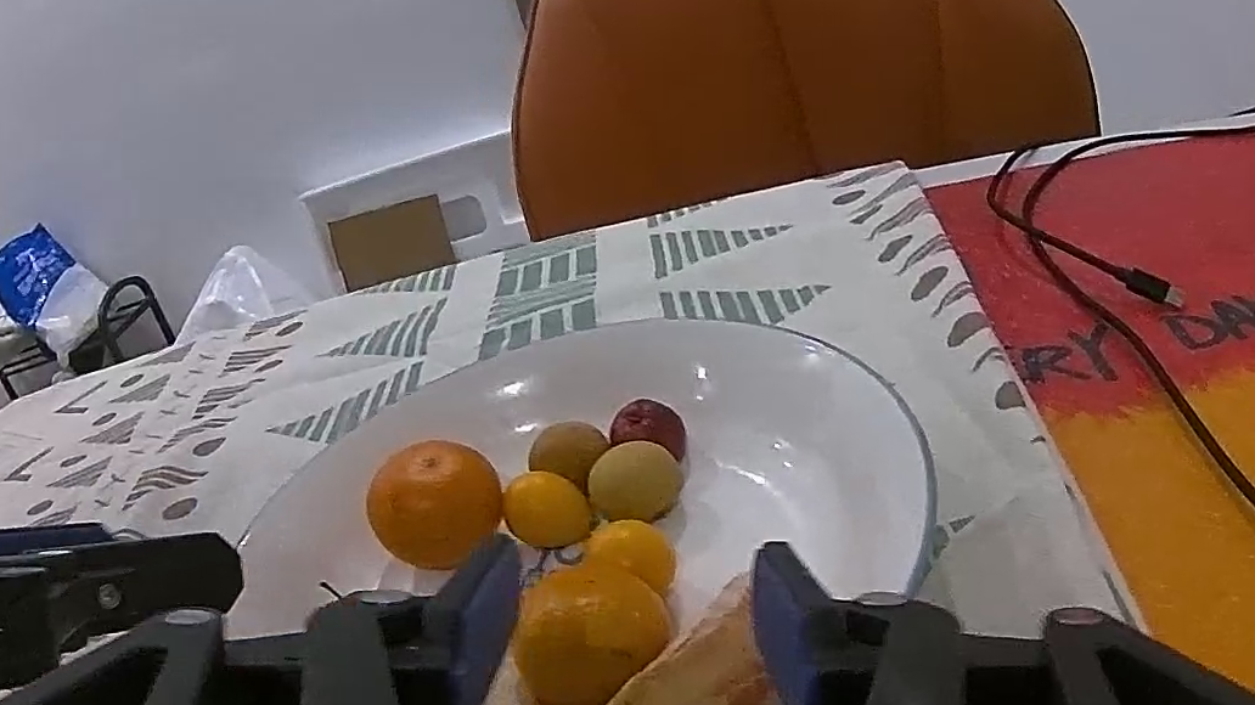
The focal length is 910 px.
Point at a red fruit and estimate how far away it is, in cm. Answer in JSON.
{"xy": [642, 418], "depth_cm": 29.8}
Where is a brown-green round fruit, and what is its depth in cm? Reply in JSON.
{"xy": [636, 479], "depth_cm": 27.5}
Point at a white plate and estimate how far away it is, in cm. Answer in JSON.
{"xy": [804, 451], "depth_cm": 26.8}
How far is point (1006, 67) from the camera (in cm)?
67.7
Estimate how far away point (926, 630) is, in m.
0.09
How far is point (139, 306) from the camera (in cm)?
183.0
